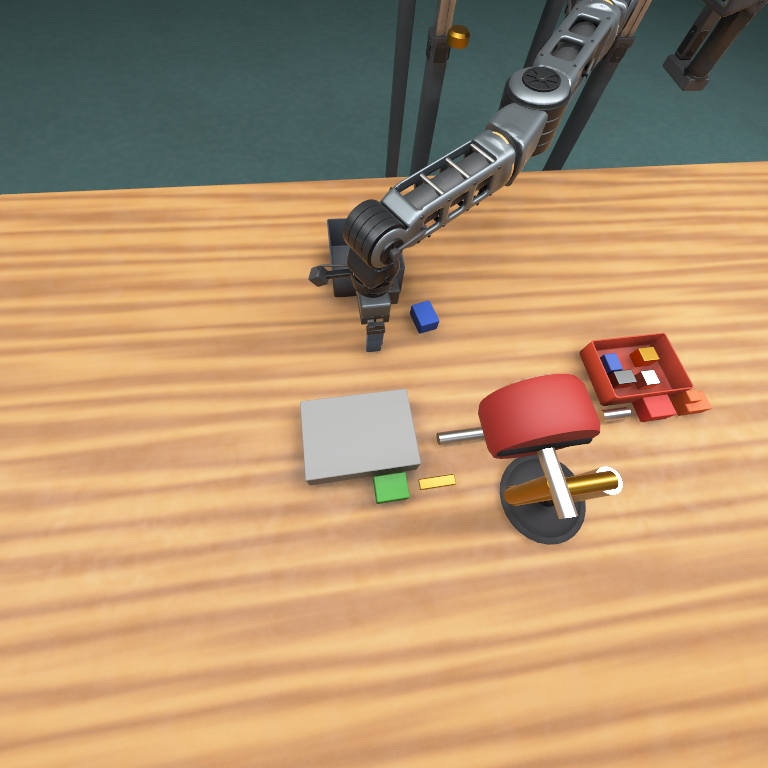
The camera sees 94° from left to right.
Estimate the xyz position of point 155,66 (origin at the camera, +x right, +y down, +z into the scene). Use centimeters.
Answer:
(-153.6, -213.5, 241.6)

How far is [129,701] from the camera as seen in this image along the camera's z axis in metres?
0.463

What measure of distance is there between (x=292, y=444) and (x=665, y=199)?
111.2cm

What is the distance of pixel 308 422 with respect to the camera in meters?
0.577

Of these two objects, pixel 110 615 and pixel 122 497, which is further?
pixel 122 497

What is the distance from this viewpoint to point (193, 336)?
0.680 meters

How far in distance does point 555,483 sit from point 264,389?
0.499 meters

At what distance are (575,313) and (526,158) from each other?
1.111ft

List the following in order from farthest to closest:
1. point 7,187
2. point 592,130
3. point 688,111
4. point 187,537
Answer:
1. point 688,111
2. point 592,130
3. point 7,187
4. point 187,537

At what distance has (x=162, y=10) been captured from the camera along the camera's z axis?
270.5 cm

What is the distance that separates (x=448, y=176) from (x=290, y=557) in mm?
603

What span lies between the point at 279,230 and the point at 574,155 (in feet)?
7.936

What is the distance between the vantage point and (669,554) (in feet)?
1.906

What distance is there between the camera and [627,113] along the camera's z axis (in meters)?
2.579

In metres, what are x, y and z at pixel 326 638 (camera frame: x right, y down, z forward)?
(-0.081, 0.357, 0.504)

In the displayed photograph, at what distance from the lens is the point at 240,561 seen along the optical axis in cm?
53.5

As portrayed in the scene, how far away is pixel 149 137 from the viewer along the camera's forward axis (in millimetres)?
2129

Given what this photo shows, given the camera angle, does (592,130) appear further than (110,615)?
Yes

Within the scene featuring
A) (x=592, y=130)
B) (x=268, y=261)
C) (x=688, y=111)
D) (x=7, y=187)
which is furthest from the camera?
(x=688, y=111)

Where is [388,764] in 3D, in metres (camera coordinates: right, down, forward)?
(0.006, 0.482, 0.455)

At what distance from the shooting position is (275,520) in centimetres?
56.1

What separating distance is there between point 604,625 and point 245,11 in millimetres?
4187

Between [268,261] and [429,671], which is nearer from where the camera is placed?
[429,671]
